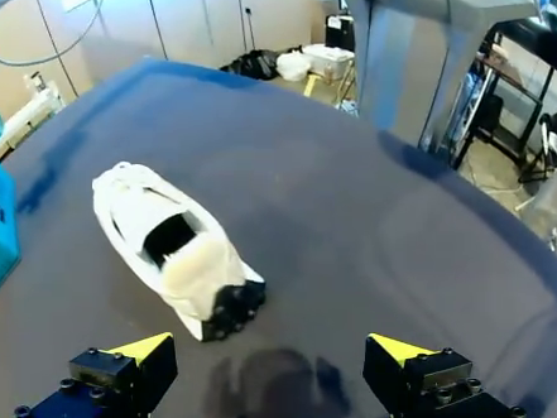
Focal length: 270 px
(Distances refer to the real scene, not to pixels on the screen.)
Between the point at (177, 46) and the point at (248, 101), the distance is 197.0 centimetres.
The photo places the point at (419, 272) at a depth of 27.9 centimetres.
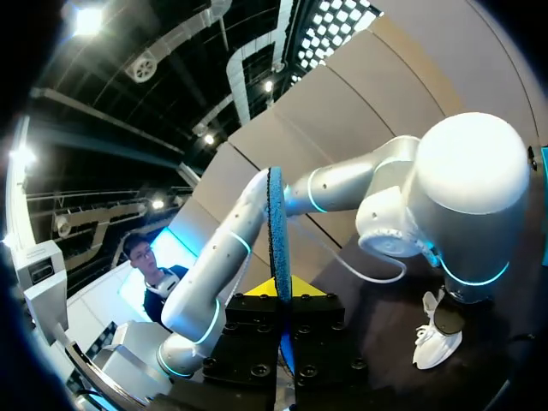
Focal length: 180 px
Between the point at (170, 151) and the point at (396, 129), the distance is 679.6 centimetres.
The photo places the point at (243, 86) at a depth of 476.8 centimetres.
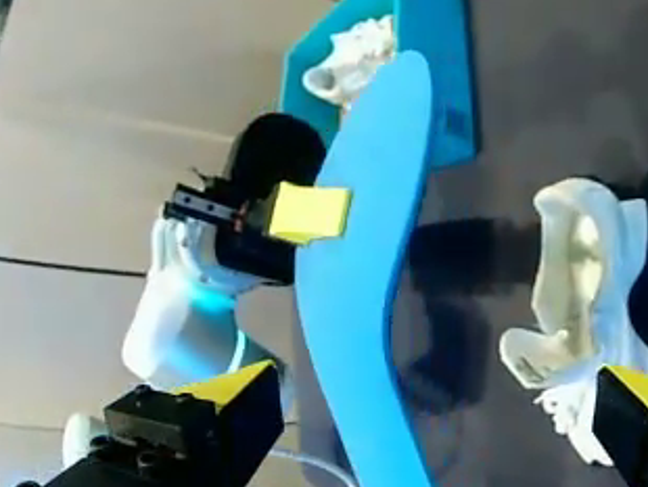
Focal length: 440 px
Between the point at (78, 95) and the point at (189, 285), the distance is 164.9 centimetres.
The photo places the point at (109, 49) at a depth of 161.7 centimetres.
